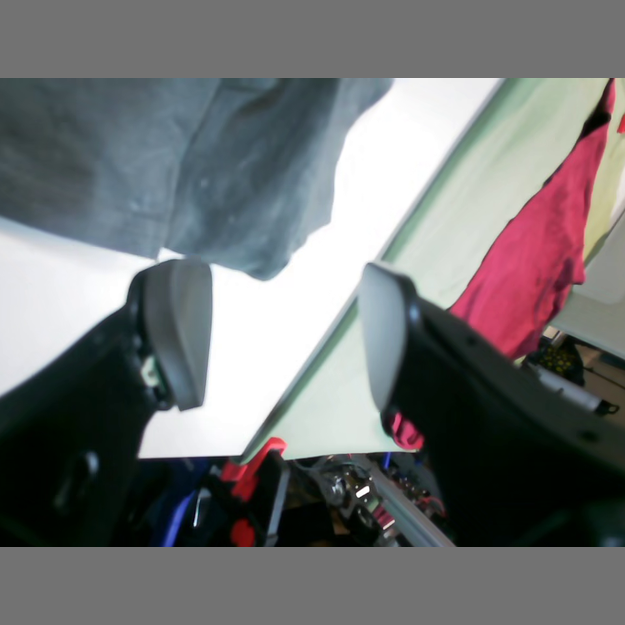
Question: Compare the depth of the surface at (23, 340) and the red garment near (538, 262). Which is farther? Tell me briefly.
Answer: The red garment near (538, 262) sits farther back.

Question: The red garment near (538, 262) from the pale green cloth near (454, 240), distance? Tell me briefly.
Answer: approx 35.4 cm

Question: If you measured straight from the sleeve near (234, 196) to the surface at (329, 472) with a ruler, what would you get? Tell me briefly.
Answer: It comes to 60.9 cm.

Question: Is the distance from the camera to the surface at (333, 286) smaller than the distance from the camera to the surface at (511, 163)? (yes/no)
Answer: yes

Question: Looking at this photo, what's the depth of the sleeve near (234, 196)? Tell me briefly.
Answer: 15.4 cm, roughly.

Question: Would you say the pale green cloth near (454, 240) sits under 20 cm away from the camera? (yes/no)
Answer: no

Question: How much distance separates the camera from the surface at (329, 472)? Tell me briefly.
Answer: Depth: 65.3 cm.

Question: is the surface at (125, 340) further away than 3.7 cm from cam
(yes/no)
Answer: yes

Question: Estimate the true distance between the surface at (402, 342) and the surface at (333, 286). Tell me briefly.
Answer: Somewhere around 16.8 cm.

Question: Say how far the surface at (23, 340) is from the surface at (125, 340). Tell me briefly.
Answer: Approximately 8.7 cm.

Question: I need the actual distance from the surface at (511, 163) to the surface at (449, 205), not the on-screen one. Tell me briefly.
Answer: 10.0 cm or so.

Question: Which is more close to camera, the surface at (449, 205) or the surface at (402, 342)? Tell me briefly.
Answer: Going with the surface at (402, 342).

